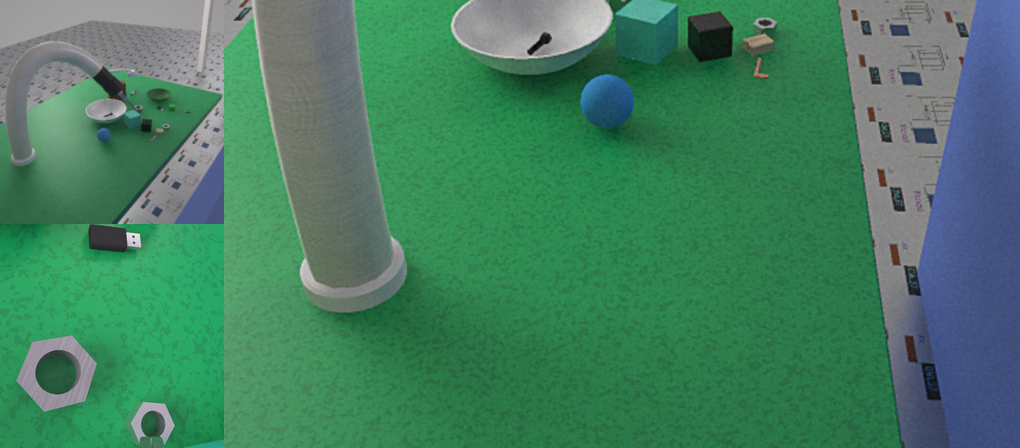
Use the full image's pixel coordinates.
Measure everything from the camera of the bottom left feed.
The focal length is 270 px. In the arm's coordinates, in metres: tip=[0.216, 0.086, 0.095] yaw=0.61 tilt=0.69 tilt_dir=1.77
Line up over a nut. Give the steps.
Nut: pixel (159, 415)
Spot straight below the gripper: (123, 431)
Error right in the image: about 0.021 m
Error up in the image: about 0.010 m
Image right, in the arm's axes = (cos(yaw), sin(yaw)) = (cos(0.61), sin(0.61)) = (0.820, 0.573)
Image up, in the arm's axes = (-sin(yaw), cos(yaw)) = (-0.573, 0.820)
Move = error right * image right + error up * image up = 0.021 * (0.820, 0.573) + 0.010 * (-0.573, 0.820) = (0.011, 0.020) m
Goal = tip + move = (0.216, 0.086) + (0.011, 0.020) = (0.227, 0.106) m
Length of the move = sqrt(0.011^2 + 0.020^2) = 0.023 m
Already lined up (within 0.02 m)? 0.023 >= 0.02, so no
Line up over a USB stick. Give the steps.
USB stick: pixel (112, 239)
Spot straight below the gripper: (123, 431)
Error right in the image: about -0.010 m
Error up in the image: about 0.134 m
Image right, in the arm's axes = (cos(yaw), sin(yaw)) = (cos(0.61), sin(0.61)) = (0.820, 0.573)
Image up, in the arm's axes = (-sin(yaw), cos(yaw)) = (-0.573, 0.820)
Move = error right * image right + error up * image up = -0.010 * (0.820, 0.573) + 0.134 * (-0.573, 0.820) = (-0.085, 0.104) m
Goal = tip + move = (0.216, 0.086) + (-0.085, 0.104) = (0.131, 0.190) m
Length of the move = sqrt((-0.085)^2 + 0.104^2) = 0.134 m
Already lined up (within 0.02 m)? 0.134 >= 0.02, so no
